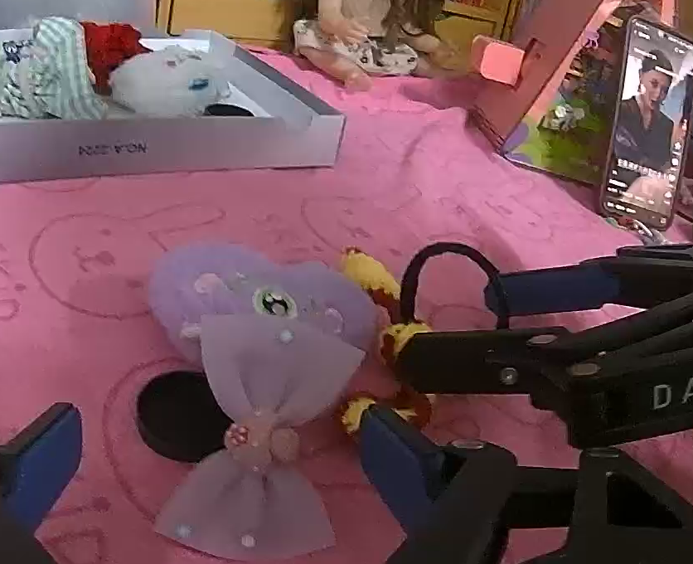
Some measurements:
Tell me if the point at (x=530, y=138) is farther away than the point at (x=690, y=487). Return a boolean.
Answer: True
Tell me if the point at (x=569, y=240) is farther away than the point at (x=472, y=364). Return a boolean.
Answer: True
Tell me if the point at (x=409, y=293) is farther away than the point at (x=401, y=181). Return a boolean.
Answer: False
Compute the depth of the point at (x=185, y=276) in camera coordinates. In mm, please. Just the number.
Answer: 199
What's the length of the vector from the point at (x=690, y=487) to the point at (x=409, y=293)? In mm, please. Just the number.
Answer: 152
